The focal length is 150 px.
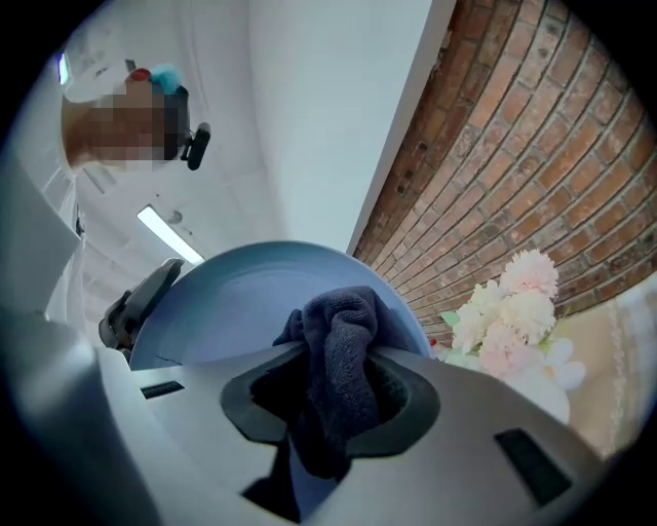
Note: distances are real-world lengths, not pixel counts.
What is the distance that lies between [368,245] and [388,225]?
0.269 metres

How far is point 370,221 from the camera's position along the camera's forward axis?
2.929 feet

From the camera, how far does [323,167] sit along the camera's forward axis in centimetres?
78.9

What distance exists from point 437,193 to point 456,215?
0.103 m

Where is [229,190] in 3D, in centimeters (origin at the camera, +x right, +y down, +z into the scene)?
(-149.7, -109.9, 196.6)

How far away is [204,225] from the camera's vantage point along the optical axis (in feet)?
7.042

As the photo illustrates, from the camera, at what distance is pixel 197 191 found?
1.662 meters

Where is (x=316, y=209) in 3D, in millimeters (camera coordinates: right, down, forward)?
(-96, -415, 1136)

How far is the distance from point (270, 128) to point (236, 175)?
1012 mm

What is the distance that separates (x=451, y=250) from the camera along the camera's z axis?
523 mm

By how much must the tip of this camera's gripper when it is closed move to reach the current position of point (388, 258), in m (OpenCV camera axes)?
(0.365, -0.086, 0.797)

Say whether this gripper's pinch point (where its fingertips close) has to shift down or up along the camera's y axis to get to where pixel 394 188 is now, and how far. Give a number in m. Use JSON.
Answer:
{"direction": "up", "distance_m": 0.393}

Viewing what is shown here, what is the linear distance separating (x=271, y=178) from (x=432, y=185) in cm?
213.4

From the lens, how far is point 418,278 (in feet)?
2.484

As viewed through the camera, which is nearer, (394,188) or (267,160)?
(394,188)

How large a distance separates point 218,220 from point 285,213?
1.259 metres

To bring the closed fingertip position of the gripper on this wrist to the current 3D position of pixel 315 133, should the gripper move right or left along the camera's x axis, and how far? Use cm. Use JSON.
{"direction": "left", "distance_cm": 6.6}

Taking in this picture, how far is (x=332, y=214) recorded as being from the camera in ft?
3.160

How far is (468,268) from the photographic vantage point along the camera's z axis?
1.583 ft

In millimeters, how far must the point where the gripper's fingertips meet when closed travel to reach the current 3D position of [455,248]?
645

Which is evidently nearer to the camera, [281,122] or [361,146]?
[361,146]

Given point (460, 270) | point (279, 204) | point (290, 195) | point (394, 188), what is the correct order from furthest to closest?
point (279, 204) > point (290, 195) > point (394, 188) > point (460, 270)

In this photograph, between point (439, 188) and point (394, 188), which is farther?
point (394, 188)

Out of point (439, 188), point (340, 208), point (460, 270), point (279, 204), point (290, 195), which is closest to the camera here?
point (439, 188)

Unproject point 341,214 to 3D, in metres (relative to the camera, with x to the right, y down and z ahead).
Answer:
(0.069, -0.286, 0.869)

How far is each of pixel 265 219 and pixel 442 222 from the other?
299.3cm

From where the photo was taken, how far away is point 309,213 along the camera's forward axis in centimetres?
131.5
